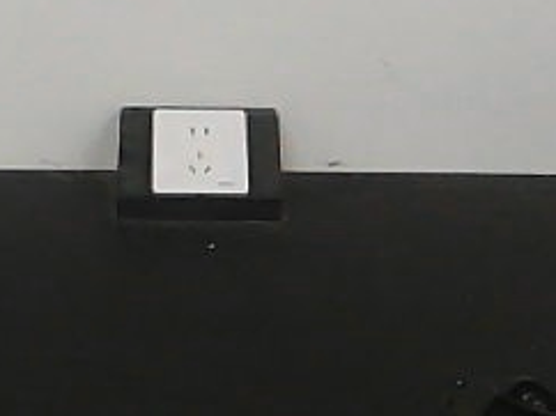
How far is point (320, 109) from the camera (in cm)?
105.3
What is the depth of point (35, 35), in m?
1.027
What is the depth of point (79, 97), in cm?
105.4
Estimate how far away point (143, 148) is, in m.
1.016
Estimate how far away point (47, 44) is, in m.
1.029
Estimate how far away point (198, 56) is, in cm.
103.5
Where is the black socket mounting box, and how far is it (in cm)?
(265, 201), 99.1 cm
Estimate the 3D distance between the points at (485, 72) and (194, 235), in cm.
30.8
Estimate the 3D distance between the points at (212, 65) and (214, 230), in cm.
15.4
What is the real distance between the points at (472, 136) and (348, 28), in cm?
16.4
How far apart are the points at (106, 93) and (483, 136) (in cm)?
35.6
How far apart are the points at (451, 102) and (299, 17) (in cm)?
16.6
